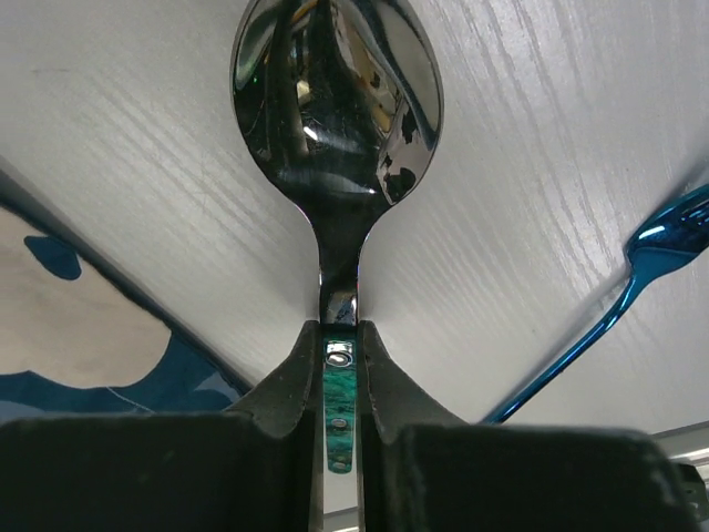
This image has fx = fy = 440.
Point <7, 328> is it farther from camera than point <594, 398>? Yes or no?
No.
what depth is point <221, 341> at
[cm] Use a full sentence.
Point <221, 341> is at a depth of 15.9 cm.
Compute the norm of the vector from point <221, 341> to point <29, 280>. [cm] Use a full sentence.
The direct distance between point <221, 341> and point <29, 280> works out to 6.3 cm.
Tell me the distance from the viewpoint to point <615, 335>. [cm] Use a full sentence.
The z-distance from the camera to point <615, 335> is 16.0 cm.
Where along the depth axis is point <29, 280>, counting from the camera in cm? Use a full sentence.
Point <29, 280> appears at a camera distance of 13.4 cm.
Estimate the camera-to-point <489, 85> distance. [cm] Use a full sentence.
From where the picture was taken, point <489, 85> is about 9.9 cm away.
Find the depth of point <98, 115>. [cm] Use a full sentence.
In this image, the depth of point <98, 115> is roughly 10.2 cm.
